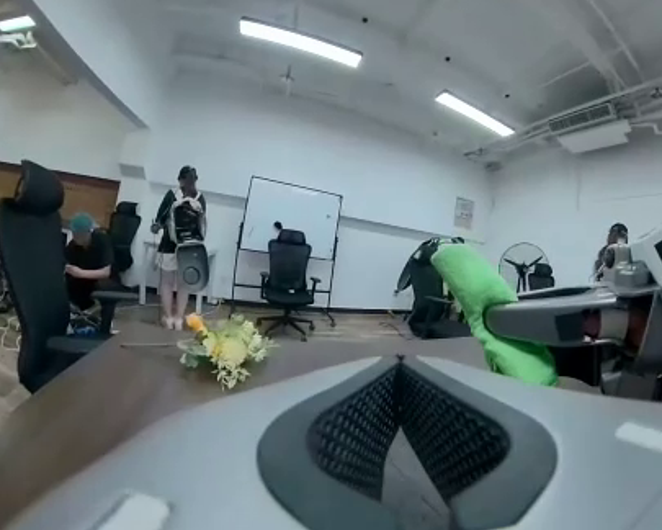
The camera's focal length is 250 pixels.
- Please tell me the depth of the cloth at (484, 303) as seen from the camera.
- ~18 cm
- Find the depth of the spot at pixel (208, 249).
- ~316 cm
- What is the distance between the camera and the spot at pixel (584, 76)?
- ~135 cm
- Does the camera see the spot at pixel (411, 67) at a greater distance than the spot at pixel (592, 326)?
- Yes
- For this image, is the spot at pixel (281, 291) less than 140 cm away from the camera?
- No
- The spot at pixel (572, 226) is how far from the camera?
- ~235 cm
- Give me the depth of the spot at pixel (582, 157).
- ~212 cm
